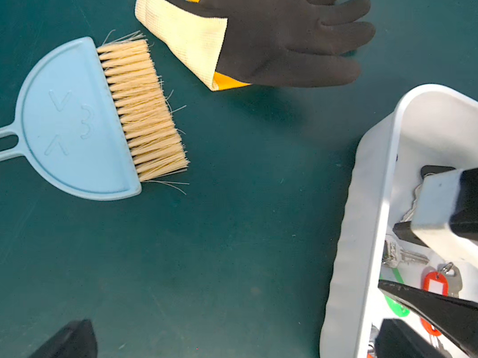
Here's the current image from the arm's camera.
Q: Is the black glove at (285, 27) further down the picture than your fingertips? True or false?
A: False.
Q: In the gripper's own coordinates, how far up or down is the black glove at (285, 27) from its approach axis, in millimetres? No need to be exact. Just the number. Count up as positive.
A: 58
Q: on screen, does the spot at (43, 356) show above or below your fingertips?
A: Below.
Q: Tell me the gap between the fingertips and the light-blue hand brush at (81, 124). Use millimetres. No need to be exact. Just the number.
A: 175
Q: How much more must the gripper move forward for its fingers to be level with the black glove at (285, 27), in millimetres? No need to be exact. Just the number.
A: 213
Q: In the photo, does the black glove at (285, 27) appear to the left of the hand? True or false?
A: False.
